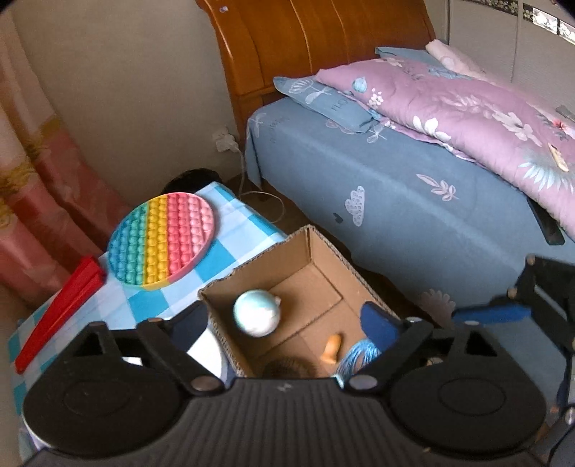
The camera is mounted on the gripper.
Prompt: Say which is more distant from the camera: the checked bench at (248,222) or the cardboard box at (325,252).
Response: the checked bench

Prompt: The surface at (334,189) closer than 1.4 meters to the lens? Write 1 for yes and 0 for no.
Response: 1

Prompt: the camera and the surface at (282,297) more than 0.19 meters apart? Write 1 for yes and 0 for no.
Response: 1

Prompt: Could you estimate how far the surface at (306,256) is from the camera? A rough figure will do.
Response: 0.32 meters

